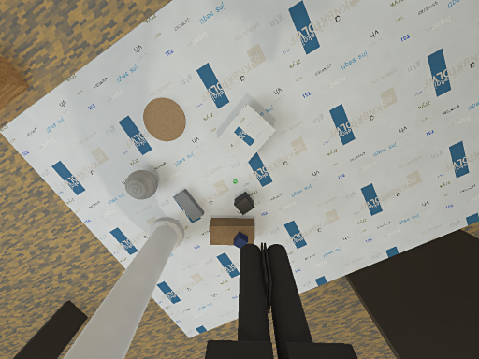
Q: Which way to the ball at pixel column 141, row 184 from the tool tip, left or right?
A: Looks like left.
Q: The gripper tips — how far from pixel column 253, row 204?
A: I estimate 13.2 in.
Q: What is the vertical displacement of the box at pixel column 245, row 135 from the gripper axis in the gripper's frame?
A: 1.7 in up in the wrist view.
